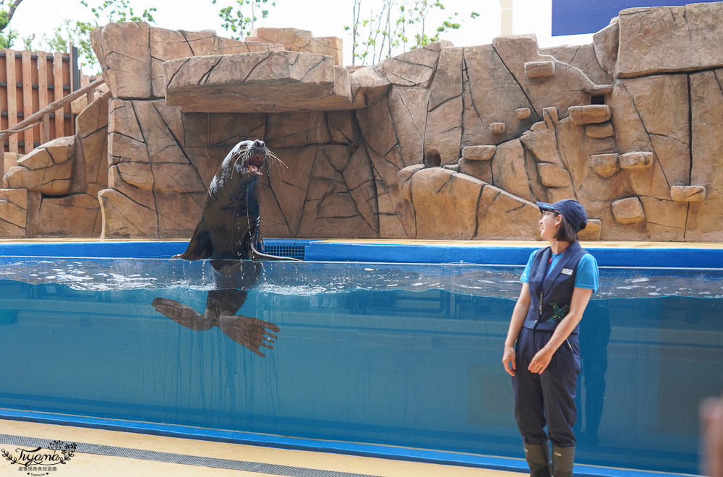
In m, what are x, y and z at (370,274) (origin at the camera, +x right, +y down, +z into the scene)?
(0.05, 0.22, 3.71)

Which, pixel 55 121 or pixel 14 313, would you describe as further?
pixel 55 121

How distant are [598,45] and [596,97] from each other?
689 mm

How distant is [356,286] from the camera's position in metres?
3.63

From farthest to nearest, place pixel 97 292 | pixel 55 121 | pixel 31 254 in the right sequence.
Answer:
pixel 55 121 > pixel 31 254 > pixel 97 292

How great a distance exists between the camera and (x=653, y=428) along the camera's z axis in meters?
2.98

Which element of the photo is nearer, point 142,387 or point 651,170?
point 142,387

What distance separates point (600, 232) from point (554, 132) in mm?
1426

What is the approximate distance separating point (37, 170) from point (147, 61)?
2966mm

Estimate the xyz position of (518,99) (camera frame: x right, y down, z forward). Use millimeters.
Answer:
(2150, -1903, 8492)

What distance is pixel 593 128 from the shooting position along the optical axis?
791cm

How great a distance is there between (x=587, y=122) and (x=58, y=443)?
6971 millimetres

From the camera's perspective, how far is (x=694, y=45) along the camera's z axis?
741cm

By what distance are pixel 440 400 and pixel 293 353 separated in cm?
85

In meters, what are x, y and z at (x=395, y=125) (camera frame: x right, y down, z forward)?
(0.50, -1.67, 9.15)

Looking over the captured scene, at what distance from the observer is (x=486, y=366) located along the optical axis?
3.16 m

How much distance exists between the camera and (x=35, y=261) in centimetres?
477

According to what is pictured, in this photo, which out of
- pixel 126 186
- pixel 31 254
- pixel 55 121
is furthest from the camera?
pixel 55 121

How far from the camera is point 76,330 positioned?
3891 mm

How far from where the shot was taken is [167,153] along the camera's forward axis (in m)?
9.73

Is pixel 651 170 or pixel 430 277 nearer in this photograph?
pixel 430 277

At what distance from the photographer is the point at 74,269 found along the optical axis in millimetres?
4488

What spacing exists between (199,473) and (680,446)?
2.25 metres
